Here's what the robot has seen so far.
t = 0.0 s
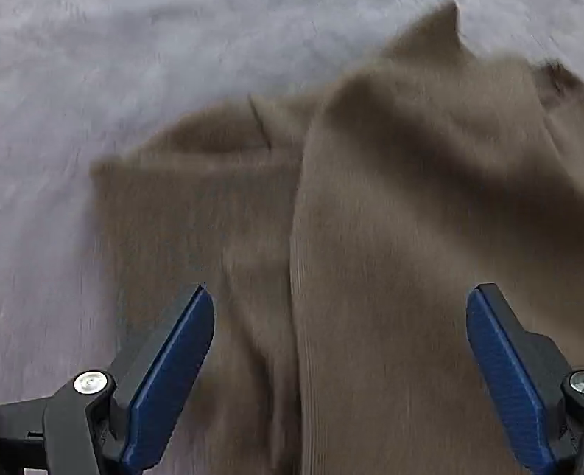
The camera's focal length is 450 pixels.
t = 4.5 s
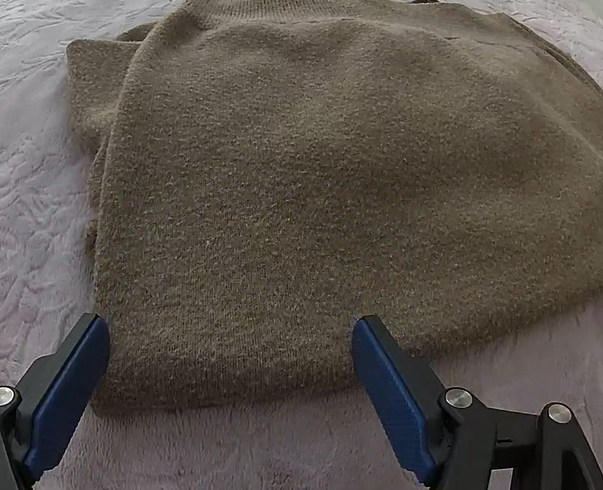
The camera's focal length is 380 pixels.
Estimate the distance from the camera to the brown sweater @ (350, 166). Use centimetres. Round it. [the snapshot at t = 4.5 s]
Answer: 16 cm.
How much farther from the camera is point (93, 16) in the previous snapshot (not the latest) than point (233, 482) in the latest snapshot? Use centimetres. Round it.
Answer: 12 cm.
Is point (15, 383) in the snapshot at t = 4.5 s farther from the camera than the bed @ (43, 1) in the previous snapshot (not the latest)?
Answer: No.
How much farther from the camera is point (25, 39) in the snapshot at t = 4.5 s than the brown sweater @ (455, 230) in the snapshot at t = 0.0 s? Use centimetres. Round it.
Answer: 3 cm.
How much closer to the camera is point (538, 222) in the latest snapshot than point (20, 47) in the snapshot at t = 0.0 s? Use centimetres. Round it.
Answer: 4 cm.
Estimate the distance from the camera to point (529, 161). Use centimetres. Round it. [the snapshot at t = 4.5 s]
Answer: 18 cm.
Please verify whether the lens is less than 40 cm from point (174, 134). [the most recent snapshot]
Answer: Yes.
